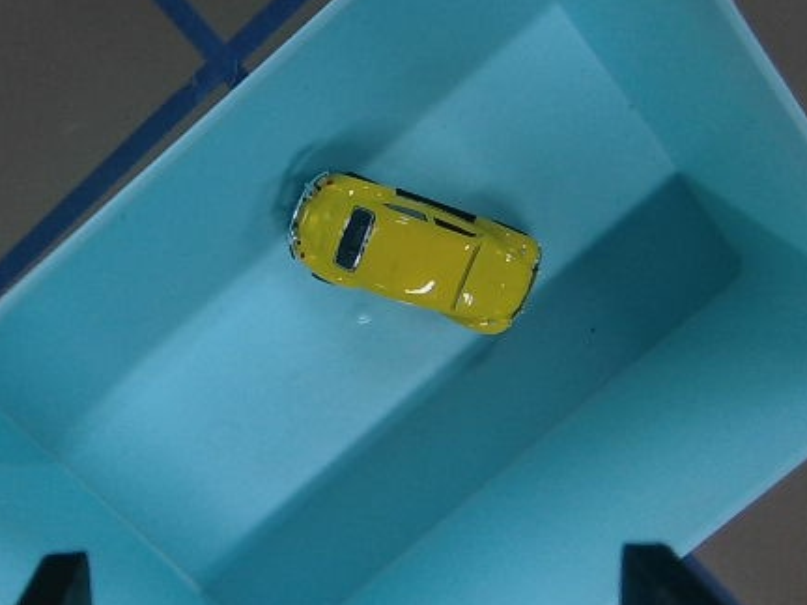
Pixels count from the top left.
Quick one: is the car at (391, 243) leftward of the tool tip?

no

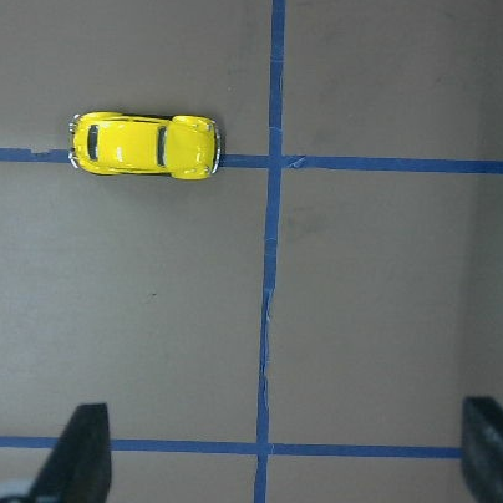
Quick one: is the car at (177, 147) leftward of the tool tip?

yes

